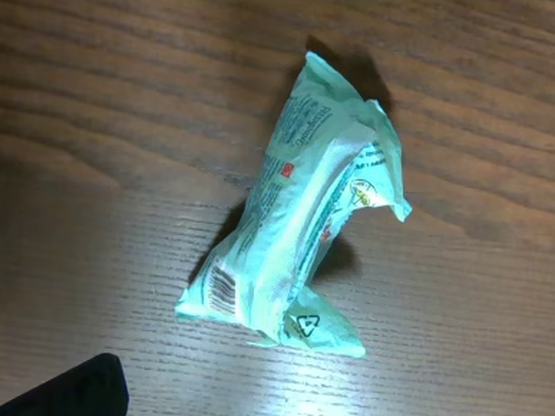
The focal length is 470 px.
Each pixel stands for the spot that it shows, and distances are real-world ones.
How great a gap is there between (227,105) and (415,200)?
95 mm

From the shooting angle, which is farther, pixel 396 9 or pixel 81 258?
pixel 81 258

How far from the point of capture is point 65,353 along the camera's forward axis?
0.236m

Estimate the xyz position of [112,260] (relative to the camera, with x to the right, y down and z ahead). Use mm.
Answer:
(-74, 24, 225)

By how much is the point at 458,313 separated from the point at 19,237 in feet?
0.684

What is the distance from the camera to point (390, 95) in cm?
20.4

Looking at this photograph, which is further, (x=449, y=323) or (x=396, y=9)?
(x=449, y=323)

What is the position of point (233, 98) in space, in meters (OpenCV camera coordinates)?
(-0.018, -0.047, 0.208)

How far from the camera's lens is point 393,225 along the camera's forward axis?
0.708 ft

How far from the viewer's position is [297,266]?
171mm

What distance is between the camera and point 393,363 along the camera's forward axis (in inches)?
9.06

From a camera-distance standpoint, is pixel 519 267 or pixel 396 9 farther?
pixel 519 267

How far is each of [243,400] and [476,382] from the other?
0.400 ft

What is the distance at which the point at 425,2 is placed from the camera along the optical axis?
0.640 feet

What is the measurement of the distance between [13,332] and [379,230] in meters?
0.178

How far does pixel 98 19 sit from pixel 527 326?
0.802 feet

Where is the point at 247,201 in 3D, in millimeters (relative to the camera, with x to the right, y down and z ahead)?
(-13, -3, 216)

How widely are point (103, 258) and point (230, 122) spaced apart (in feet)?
0.281

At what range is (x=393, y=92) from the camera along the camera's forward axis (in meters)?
0.203

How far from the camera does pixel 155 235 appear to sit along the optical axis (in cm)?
22.2

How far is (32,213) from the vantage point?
22.2 cm
